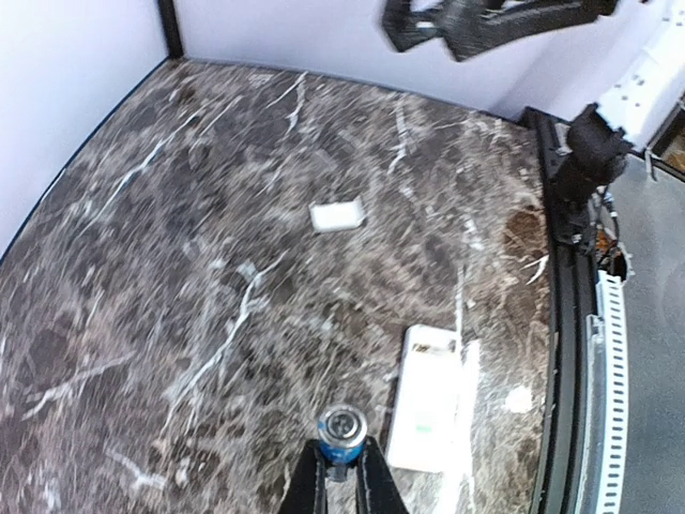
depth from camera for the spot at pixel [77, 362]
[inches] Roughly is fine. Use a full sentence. The spot at pixel [77, 362] lies at roughly 12 in from the camera.
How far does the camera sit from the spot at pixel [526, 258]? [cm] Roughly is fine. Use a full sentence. The spot at pixel [526, 258] is at a depth of 41 cm.
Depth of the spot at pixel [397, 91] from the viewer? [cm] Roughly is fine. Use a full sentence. The camera is separated from the spot at pixel [397, 91] by 57 cm.
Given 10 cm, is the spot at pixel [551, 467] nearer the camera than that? no
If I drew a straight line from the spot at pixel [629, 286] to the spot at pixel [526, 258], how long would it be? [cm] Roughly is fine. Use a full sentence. The actual distance between the spot at pixel [629, 286] and the spot at pixel [526, 258] is close to 18 cm.
